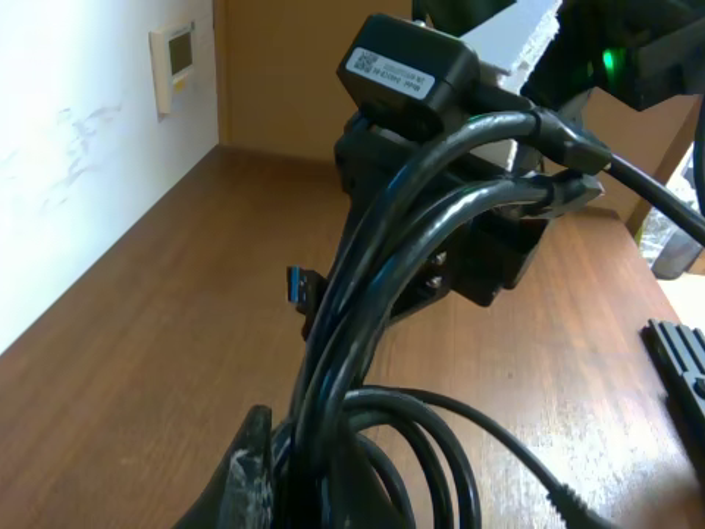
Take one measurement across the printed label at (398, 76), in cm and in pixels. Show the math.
Physical size: about 2.9 cm
Opposite edges: (350, 57), (429, 89)
Size in pixels = sqrt((429 - 350)^2 + (89 - 57)^2) = 85 px
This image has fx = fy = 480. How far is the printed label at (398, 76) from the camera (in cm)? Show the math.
Depth = focal length * physical size / size in pixels = 480 * 2.9 / 85 = 16.4 cm
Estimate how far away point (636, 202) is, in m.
0.882
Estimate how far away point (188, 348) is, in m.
0.556
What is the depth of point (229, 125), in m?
1.023
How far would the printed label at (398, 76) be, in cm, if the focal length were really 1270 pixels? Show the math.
Depth = focal length * physical size / size in pixels = 1270 * 2.9 / 85 = 43.3 cm
